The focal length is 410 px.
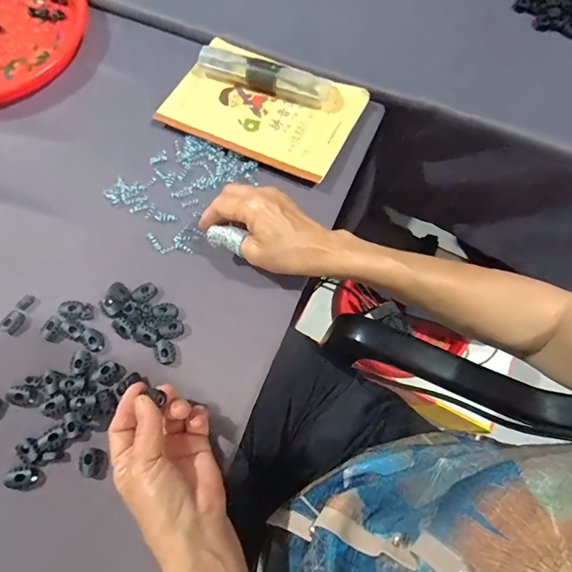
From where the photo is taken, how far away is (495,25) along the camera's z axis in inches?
22.05

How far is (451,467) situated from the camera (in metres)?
0.301

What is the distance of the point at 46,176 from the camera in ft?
1.453

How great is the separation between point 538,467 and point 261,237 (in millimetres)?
245

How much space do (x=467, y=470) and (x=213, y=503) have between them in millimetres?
185

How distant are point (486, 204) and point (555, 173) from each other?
0.351ft

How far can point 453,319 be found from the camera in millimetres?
360

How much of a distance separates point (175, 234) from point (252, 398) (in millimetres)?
184

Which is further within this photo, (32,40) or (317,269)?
(32,40)

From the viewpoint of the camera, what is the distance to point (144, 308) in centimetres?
38.5

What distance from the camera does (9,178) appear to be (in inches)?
17.49

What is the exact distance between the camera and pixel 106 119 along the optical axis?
47.6 centimetres

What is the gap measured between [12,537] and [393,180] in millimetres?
613

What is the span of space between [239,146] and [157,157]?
0.092 m

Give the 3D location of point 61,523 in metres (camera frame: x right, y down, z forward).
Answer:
(-0.201, 0.212, 0.364)

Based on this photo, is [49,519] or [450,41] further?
[450,41]

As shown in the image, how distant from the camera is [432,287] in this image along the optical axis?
350 mm

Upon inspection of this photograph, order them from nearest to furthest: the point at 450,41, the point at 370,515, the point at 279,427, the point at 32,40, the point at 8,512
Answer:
the point at 370,515
the point at 8,512
the point at 279,427
the point at 32,40
the point at 450,41

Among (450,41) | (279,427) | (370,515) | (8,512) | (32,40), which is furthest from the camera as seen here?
(450,41)

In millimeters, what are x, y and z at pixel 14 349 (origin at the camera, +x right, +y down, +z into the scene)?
(-249, 58, 373)

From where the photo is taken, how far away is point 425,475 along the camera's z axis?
30.9 cm

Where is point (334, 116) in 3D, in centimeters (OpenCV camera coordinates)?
(5.6, -19.3, 46.3)
